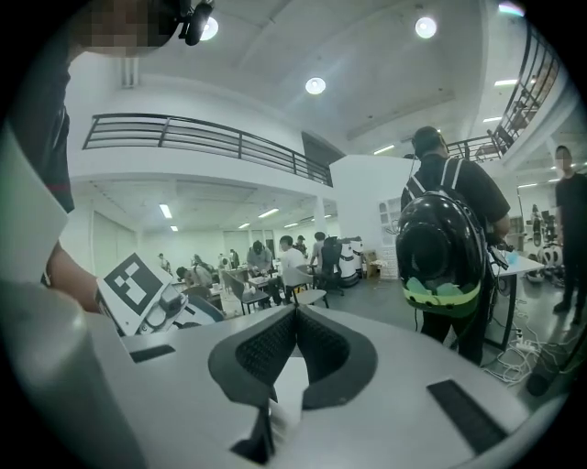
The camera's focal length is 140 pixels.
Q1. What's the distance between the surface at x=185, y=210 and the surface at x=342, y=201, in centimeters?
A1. 527 centimeters.

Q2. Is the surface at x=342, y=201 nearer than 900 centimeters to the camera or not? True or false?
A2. True.

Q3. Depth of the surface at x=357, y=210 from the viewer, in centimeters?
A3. 416 centimeters.

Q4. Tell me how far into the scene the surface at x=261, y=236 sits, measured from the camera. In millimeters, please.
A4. 7898 millimeters.

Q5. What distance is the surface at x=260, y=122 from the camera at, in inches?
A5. 132 inches.

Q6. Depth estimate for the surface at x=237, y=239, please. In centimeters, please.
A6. 728 centimeters.

